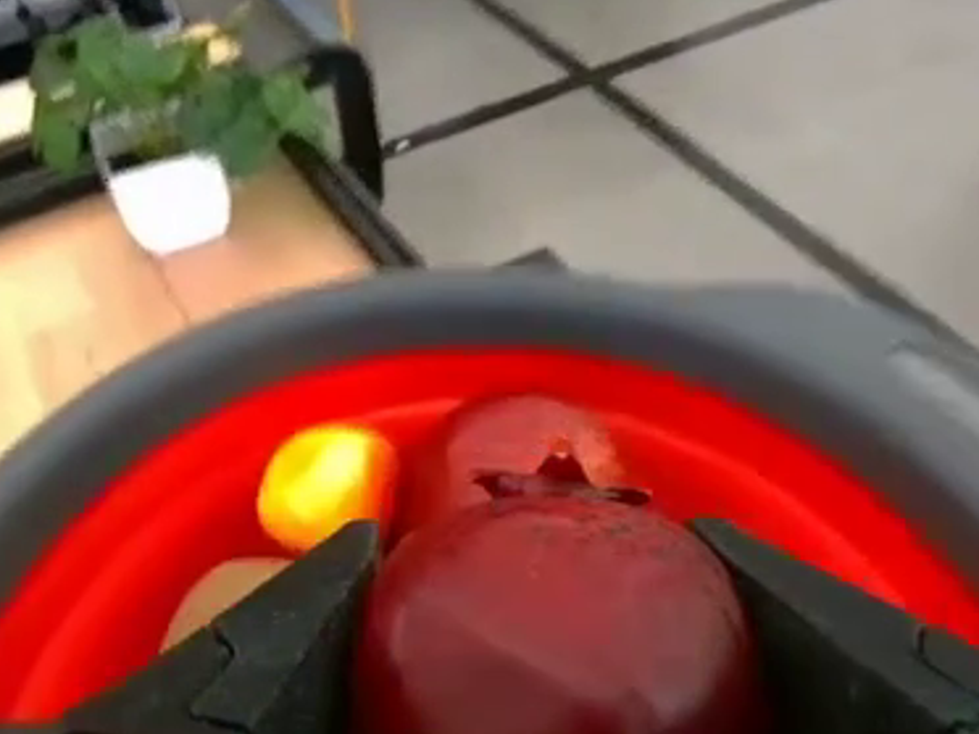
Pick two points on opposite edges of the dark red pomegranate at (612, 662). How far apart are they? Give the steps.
Physical size ≈ 3.8 cm
Opposite edges: (356, 662), (751, 662)
Apparent size = 751 − 356 = 395 px
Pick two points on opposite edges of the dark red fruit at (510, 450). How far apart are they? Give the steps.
Physical size ≈ 3.9 cm
Opposite edges: (410, 471), (606, 431)
Apparent size = √((606 − 410)² + (471 − 431)²) = 200 px
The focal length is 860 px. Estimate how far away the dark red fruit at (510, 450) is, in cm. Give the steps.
Depth = focal length × physical size ÷ apparent size = 860 × 3.9 ÷ 200 = 16.8 cm
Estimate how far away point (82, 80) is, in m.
0.472
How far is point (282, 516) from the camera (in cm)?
16.9
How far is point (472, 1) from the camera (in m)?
2.710
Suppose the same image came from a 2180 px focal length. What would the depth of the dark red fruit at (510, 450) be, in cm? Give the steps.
Depth = focal length × physical size ÷ apparent size = 2180 × 3.9 ÷ 200 = 42.5 cm
